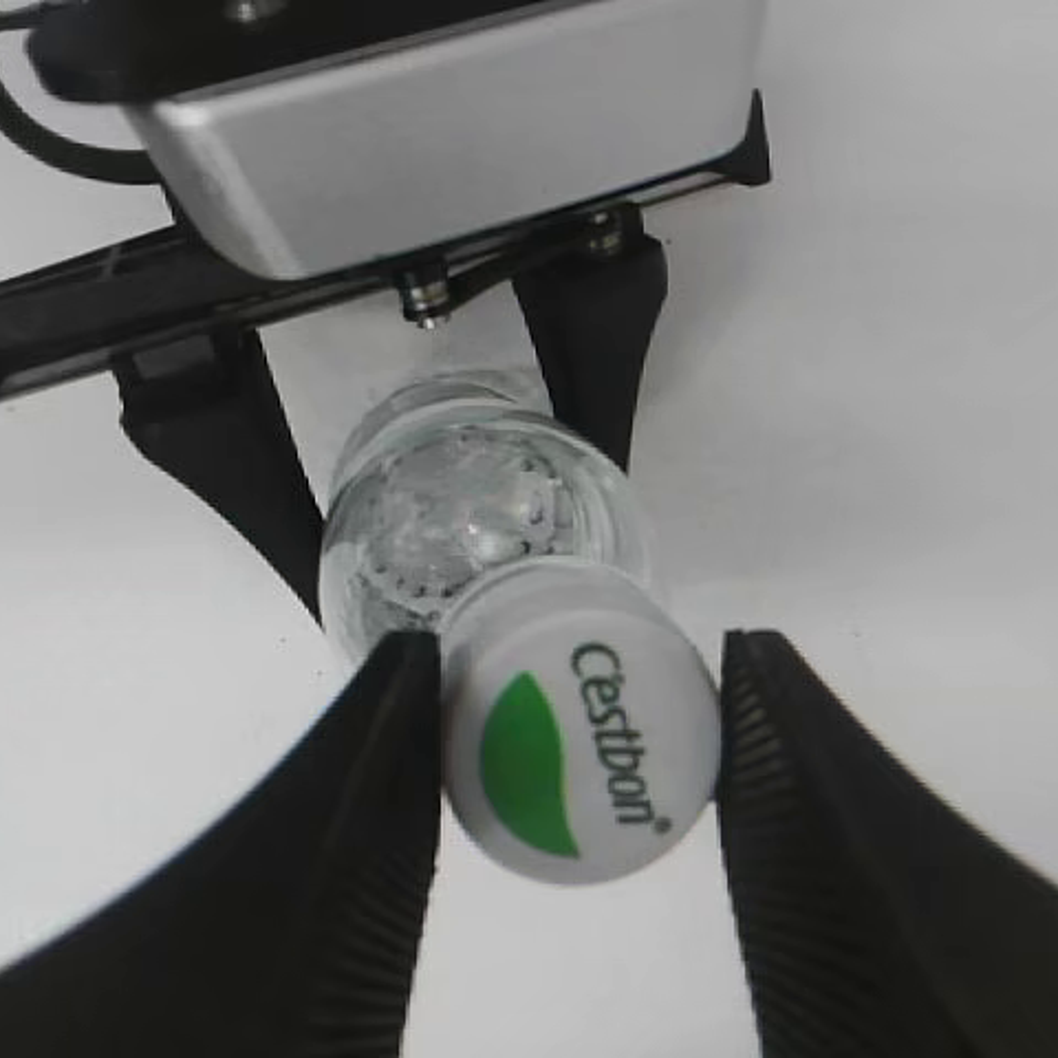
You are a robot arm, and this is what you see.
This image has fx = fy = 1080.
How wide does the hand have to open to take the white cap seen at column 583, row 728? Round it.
About 3 centimetres
